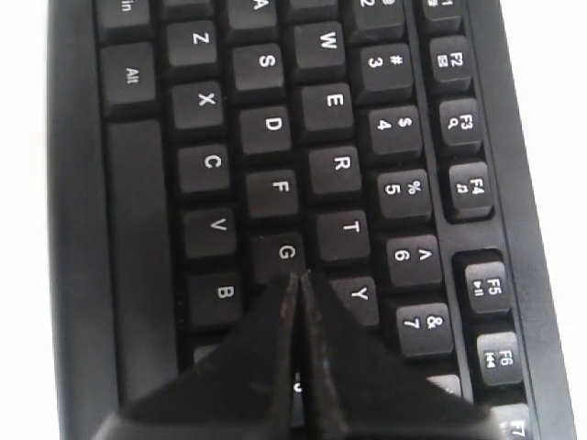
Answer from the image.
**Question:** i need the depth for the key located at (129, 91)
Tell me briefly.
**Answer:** Around 13.2 centimetres.

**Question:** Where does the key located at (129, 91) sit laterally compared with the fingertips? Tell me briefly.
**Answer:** 4.9 centimetres left, roughly.

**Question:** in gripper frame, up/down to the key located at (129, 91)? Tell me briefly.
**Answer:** Around 5.7 centimetres up, I think.

